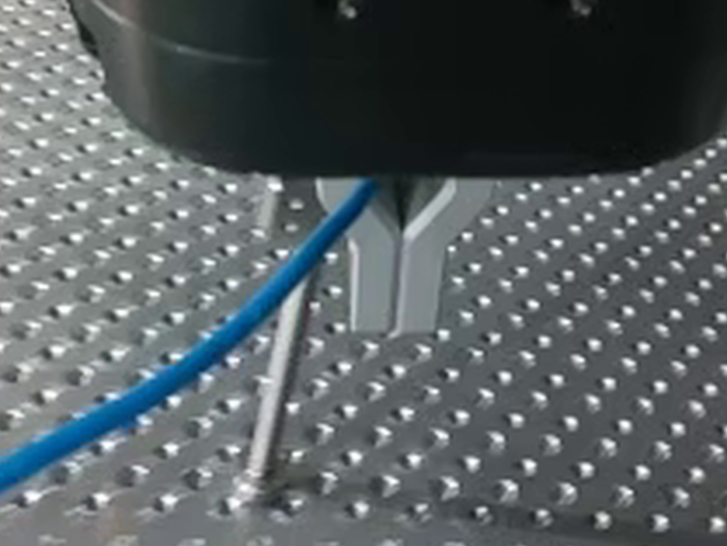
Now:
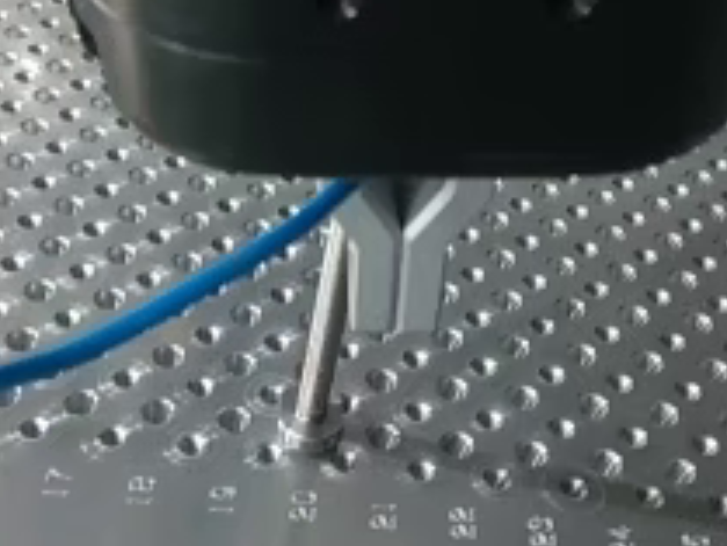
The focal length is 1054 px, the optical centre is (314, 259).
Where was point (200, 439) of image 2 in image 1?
[168, 499]
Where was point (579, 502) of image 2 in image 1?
[484, 527]
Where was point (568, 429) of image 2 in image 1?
[474, 465]
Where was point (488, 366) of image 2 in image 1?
[405, 414]
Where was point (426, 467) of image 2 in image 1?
[358, 507]
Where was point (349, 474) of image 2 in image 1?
[296, 518]
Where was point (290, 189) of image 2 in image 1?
[227, 262]
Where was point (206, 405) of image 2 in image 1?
[172, 467]
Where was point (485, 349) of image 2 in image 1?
[401, 399]
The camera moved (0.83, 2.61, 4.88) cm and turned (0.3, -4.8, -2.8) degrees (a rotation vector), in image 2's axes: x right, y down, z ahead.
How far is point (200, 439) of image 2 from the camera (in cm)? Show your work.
In image 1: (168, 499)
Lens distortion: small
Without the rotation = (168, 499) rotated by (-0.3, 4.8, 2.8) degrees = (245, 498)
Parallax in y = 498 - 439 = 59 px
Pixels from centre = 498 - 259 = 239 px
Depth = (focal length * move down - pixels from centre * move ahead) / parallax = (1054 * 2.61 - 239 * 4.88) / 59 = (2750.94 - 1166.32) / 59 = 1584.62 / 59 = 26.9 cm
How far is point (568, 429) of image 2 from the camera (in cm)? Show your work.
In image 1: (474, 465)
Lens distortion: small
Without the rotation = (474, 465) rotated by (-0.3, 4.8, 2.8) degrees = (555, 484)
Parallax in y = 484 - 429 = 55 px
Pixels from centre = 484 - 259 = 225 px
Depth = (focal length * move down - pixels from centre * move ahead) / parallax = (1054 * 2.61 - 225 * 4.88) / 55 = (2750.94 - 1098) / 55 = 1652.94 / 55 = 30.1 cm
